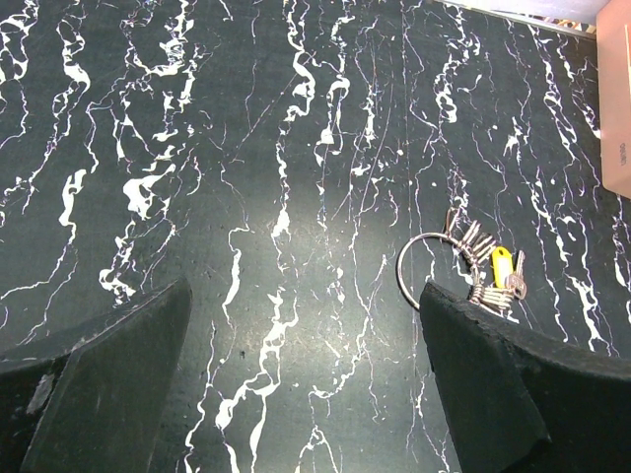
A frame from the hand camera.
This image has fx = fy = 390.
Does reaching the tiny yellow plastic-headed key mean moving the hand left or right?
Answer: Right
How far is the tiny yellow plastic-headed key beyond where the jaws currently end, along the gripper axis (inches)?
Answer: Roughly 6 inches
